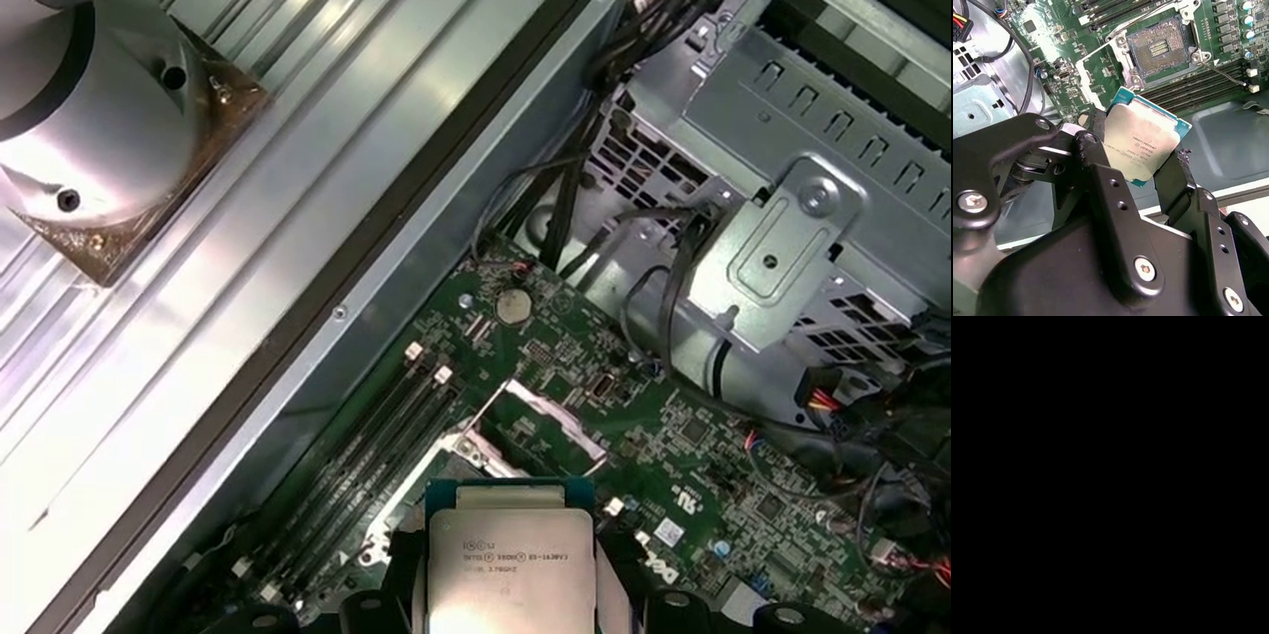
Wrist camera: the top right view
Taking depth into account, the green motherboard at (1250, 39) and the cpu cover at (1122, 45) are 137 millimeters apart.
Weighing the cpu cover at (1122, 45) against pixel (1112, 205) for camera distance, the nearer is pixel (1112, 205).
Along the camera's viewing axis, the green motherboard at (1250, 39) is 271 millimeters out.
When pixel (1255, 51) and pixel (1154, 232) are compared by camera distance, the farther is pixel (1255, 51).
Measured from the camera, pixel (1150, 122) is 141 millimeters away.
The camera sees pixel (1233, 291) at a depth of 68 millimeters.
